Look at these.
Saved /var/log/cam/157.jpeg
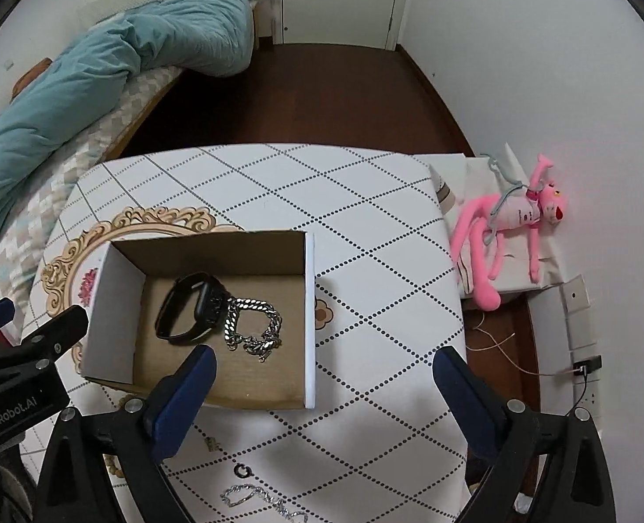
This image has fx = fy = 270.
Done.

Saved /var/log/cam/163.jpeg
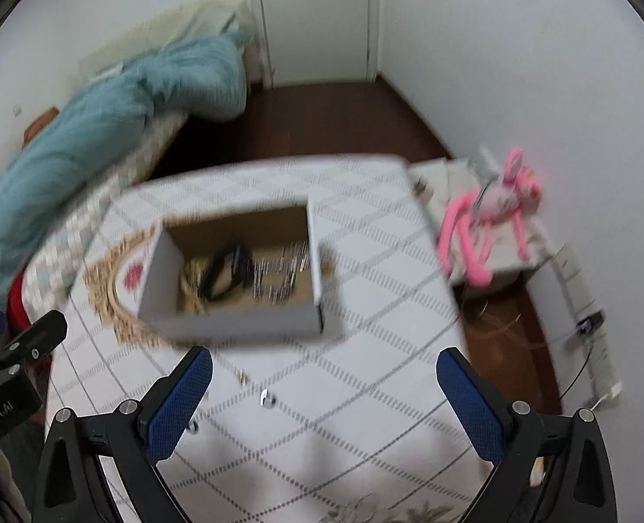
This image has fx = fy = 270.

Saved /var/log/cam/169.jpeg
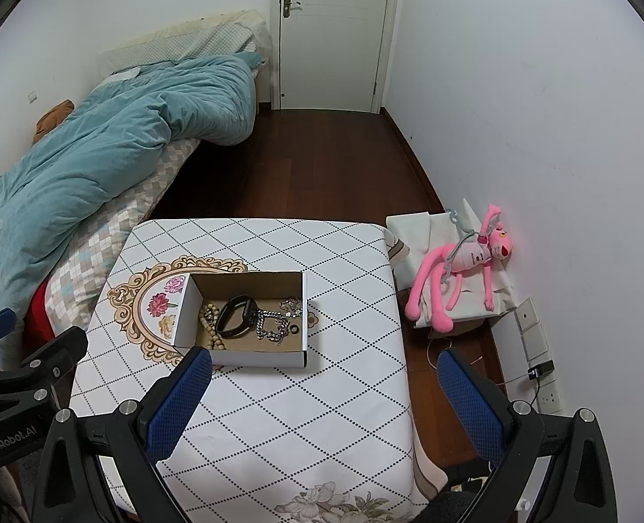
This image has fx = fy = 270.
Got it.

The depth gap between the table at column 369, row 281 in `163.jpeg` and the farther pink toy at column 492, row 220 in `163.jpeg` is 14.2 inches.
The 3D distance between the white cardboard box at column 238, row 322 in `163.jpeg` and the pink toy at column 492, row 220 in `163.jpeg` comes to 28.9 inches.
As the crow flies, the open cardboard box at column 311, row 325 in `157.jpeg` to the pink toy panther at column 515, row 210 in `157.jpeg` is 25.2 inches.
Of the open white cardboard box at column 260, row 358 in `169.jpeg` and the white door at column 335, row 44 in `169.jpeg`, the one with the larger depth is the white door.
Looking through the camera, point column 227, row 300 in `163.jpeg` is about 11.5 inches away.
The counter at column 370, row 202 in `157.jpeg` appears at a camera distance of 11.7 inches.
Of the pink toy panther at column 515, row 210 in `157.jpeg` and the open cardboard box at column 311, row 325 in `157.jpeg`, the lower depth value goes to the open cardboard box.
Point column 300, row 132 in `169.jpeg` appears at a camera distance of 69.7 inches.
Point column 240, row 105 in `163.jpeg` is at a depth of 47.7 inches.
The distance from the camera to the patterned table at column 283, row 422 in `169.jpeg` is 12.5 inches.
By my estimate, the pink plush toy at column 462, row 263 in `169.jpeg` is 30.3 inches from the camera.
